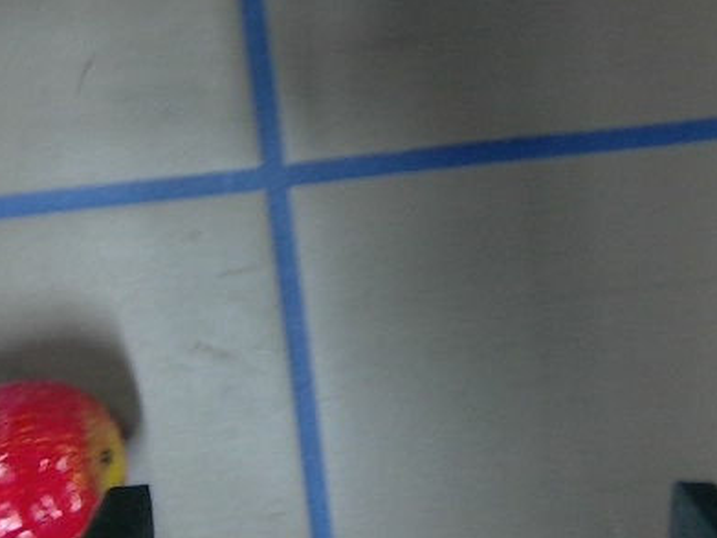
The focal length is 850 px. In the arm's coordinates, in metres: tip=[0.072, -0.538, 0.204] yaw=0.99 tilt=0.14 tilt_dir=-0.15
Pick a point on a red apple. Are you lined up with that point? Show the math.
Red apple: at (11, 470)
Going straight down, the gripper lands at: (350, 215)
Offset right in the picture: about -0.135 m
Offset up in the picture: about -0.085 m
Picture right, in the arm's axes = (cos(yaw), sin(yaw)) = (cos(0.99), sin(0.99)) = (0.549, 0.836)
Picture up, in the arm's axes = (-sin(yaw), cos(yaw)) = (-0.836, 0.549)
Move = offset right * picture right + offset up * picture up = -0.135 * (0.549, 0.836) + (-0.085) * (-0.836, 0.549) = (-0.003, -0.160) m
Goal = tip + move = (0.072, -0.538) + (-0.003, -0.160) = (0.069, -0.698) m
Length of the move = sqrt((-0.003)^2 + (-0.160)^2) = 0.160 m
Lined up (within 0.02 m)? 0.160 >= 0.02, so no
